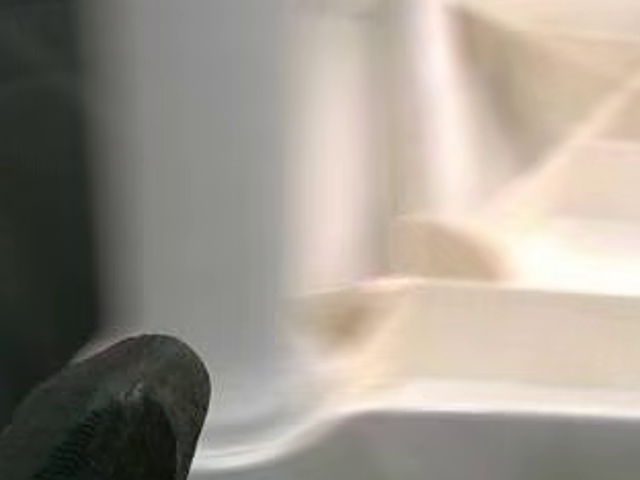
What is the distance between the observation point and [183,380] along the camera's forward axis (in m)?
0.096

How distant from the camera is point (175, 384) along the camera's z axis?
0.094 metres

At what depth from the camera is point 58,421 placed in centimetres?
7.6

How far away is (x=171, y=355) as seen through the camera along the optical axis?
0.096 metres

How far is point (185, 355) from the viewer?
99mm

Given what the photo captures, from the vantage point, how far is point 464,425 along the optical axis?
0.172 metres

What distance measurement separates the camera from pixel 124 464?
0.078m

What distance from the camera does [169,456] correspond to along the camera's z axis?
88mm

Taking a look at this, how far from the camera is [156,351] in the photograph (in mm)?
95
